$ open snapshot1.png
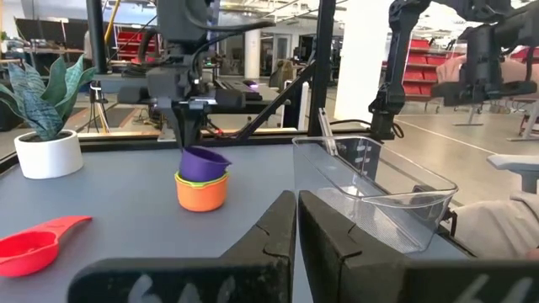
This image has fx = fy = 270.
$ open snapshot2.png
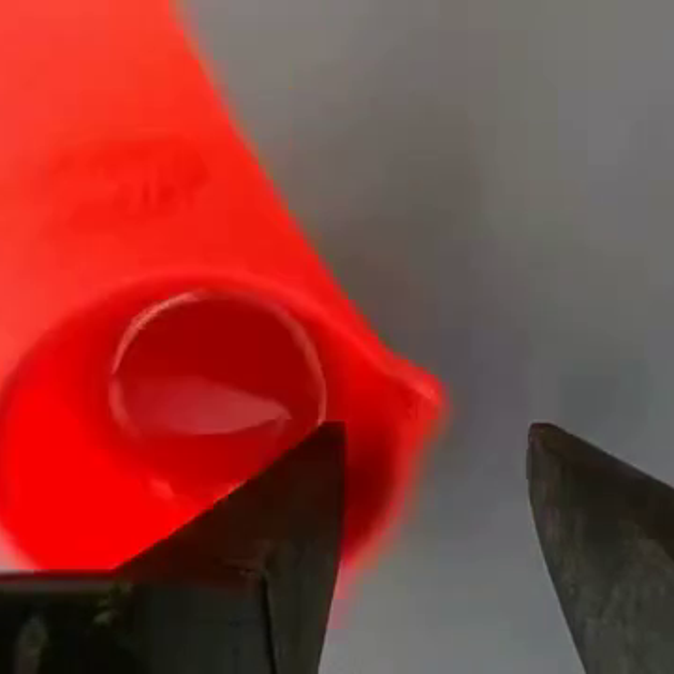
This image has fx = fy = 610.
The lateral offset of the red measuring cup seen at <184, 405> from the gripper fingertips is 4.9 centimetres to the left.
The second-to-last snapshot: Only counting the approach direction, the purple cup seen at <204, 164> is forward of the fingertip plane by 28.1 centimetres.
